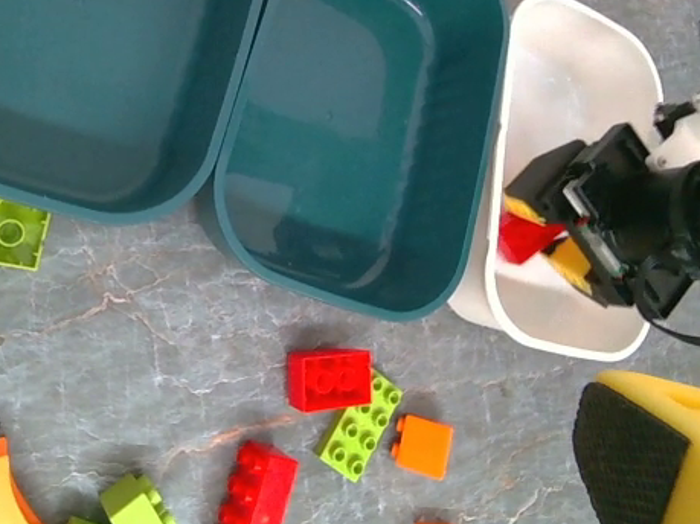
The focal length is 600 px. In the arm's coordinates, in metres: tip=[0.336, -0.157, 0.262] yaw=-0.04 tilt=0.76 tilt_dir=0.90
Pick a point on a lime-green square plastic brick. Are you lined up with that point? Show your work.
Lime-green square plastic brick: pixel (351, 440)
Where the gripper would land if lowered vertically: (58, 304)
Gap right in the picture ≈ 0.173 m
Gap up in the picture ≈ -0.090 m
Picture right, in the arm's axes = (cos(yaw), sin(yaw)) = (cos(-0.04), sin(-0.04)) = (0.999, -0.040)
Picture up, in the arm's axes = (-sin(yaw), cos(yaw)) = (0.040, 0.999)
Move = gap right × picture right + gap up × picture up = 0.173 × (0.999, -0.040) + (-0.090) × (0.040, 0.999) = (0.169, -0.097) m
Target = tip + move = (0.336, -0.157) + (0.169, -0.097) = (0.505, -0.254) m
Length of the move = √(0.169² + (-0.097)²) = 0.195 m
Lined up (within 0.02 m)? 0.195 ≥ 0.02, so no
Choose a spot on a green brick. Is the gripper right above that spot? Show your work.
Green brick: pixel (134, 506)
Where the gripper would land if lowered vertically: (58, 304)
Gap right in the picture ≈ 0.034 m
Gap up in the picture ≈ -0.096 m
Picture right, in the arm's axes = (cos(yaw), sin(yaw)) = (cos(-0.04), sin(-0.04)) = (0.999, -0.040)
Picture up, in the arm's axes = (-sin(yaw), cos(yaw)) = (0.040, 0.999)
Move = gap right × picture right + gap up × picture up = 0.034 × (0.999, -0.040) + (-0.096) × (0.040, 0.999) = (0.030, -0.097) m
Target = tip + move = (0.336, -0.157) + (0.030, -0.097) = (0.366, -0.254) m
Length of the move = √(0.030² + (-0.097)²) = 0.102 m
Lined up (within 0.02 m)? 0.102 ≥ 0.02, so no
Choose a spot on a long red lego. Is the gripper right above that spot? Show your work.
Long red lego: pixel (263, 479)
Where the gripper would land if lowered vertically: (58, 304)
Gap right in the picture ≈ 0.102 m
Gap up in the picture ≈ -0.094 m
Picture right, in the arm's axes = (cos(yaw), sin(yaw)) = (cos(-0.04), sin(-0.04)) = (0.999, -0.040)
Picture up, in the arm's axes = (-sin(yaw), cos(yaw)) = (0.040, 0.999)
Move = gap right × picture right + gap up × picture up = 0.102 × (0.999, -0.040) + (-0.094) × (0.040, 0.999) = (0.098, -0.098) m
Target = tip + move = (0.336, -0.157) + (0.098, -0.098) = (0.434, -0.255) m
Length of the move = √(0.098² + (-0.098)²) = 0.139 m
Lined up (within 0.02 m)? 0.139 ≥ 0.02, so no
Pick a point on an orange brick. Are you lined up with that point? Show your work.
Orange brick: pixel (423, 450)
Where the gripper would land if lowered vertically: (58, 304)
Gap right in the picture ≈ 0.218 m
Gap up in the picture ≈ -0.099 m
Picture right, in the arm's axes = (cos(yaw), sin(yaw)) = (cos(-0.04), sin(-0.04)) = (0.999, -0.040)
Picture up, in the arm's axes = (-sin(yaw), cos(yaw)) = (0.040, 0.999)
Move = gap right × picture right + gap up × picture up = 0.218 × (0.999, -0.040) + (-0.099) × (0.040, 0.999) = (0.214, -0.108) m
Target = tip + move = (0.336, -0.157) + (0.214, -0.108) = (0.550, -0.265) m
Length of the move = √(0.214² + (-0.108)²) = 0.240 m
Lined up (within 0.02 m)? 0.240 ≥ 0.02, so no
